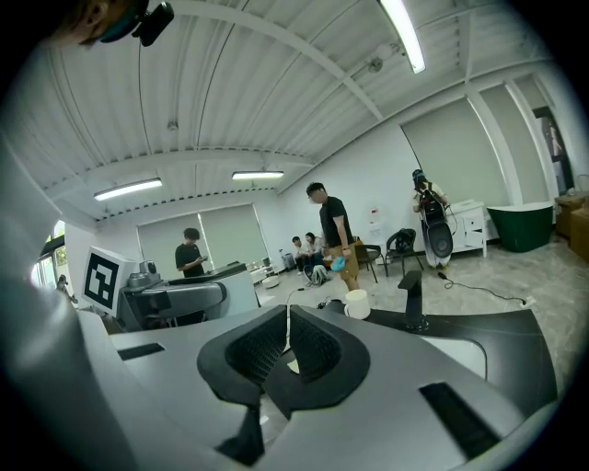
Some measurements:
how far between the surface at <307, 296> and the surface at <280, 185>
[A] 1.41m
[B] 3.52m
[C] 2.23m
[B] 3.52m
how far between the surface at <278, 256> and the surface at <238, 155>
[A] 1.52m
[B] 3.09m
[B] 3.09m
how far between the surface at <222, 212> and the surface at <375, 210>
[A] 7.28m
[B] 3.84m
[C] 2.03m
[B] 3.84m
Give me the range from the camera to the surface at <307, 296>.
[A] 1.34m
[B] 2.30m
[B] 2.30m
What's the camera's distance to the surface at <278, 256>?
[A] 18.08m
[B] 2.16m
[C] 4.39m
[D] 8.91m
[C] 4.39m
